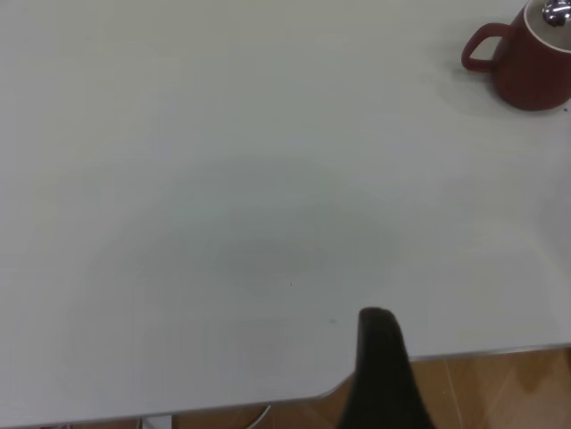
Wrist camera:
Input: Say the depth of point (204, 361).
[A] 71.9 centimeters [B] 46.4 centimeters
Output: B
Input: Which one is less deep in the scene, point (500, 248) or point (445, 386)?
[A] point (500, 248) [B] point (445, 386)
Output: A
Input: please estimate depth for point (26, 189)
[A] 53.2 centimeters [B] 14.0 centimeters [C] 27.3 centimeters
Output: A
Input: What's the straight distance from point (445, 386) over to point (26, 189)?
[A] 50.5 centimeters [B] 114.3 centimeters [C] 75.9 centimeters [D] 33.5 centimeters
Output: B
Input: From the viewpoint of this shot, is point (421, 252) under 70 centimeters away?
[A] Yes [B] No
Output: A
Input: Checking: how far is point (532, 78) from my camera right now?
[A] 26.6 centimeters [B] 54.1 centimeters
Output: B
